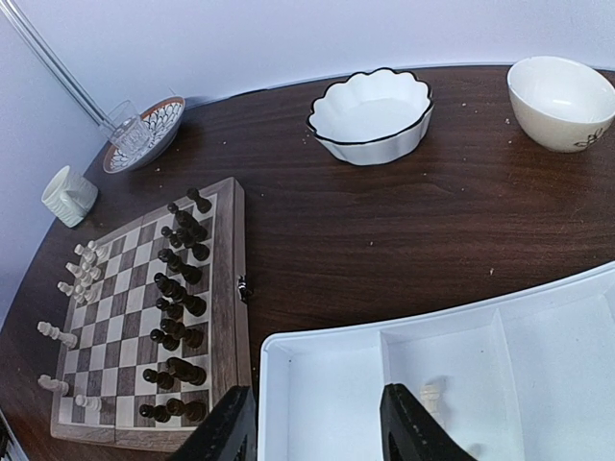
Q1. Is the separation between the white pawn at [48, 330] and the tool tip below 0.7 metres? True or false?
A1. true

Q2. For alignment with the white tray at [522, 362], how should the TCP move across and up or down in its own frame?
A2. right by 0.144 metres / down by 0.070 metres

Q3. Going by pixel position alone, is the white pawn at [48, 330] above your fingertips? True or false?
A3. true

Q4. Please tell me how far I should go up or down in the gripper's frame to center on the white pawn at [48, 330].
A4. down by 0.136 metres

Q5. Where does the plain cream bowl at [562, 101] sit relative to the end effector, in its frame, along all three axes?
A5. right by 0.268 metres / up by 0.108 metres / forward by 0.232 metres

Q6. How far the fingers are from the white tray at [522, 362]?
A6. 0.173 metres

